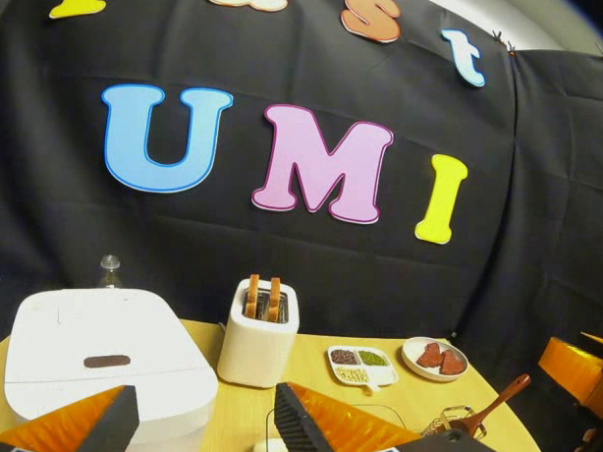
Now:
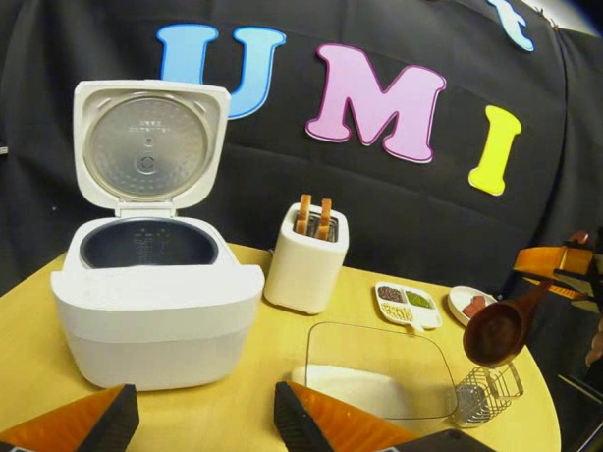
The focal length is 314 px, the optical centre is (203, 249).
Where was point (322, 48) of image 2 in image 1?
[270, 110]
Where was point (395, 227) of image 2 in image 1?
[343, 289]
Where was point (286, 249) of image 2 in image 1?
[236, 332]
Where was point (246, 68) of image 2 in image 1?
[191, 134]
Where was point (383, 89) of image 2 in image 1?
[330, 151]
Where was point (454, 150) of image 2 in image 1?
[400, 206]
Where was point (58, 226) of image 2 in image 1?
[3, 301]
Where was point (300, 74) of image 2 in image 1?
[246, 139]
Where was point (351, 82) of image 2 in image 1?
[297, 145]
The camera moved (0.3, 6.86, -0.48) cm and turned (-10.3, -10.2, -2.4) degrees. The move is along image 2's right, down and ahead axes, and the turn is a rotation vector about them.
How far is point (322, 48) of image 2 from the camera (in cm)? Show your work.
In image 1: (270, 110)
Lens distortion: too large to triangulate
Estimated depth ~ 57.6 cm
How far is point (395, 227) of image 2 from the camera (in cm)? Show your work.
In image 1: (343, 289)
Lens distortion: too large to triangulate
Estimated depth ~ 72.6 cm
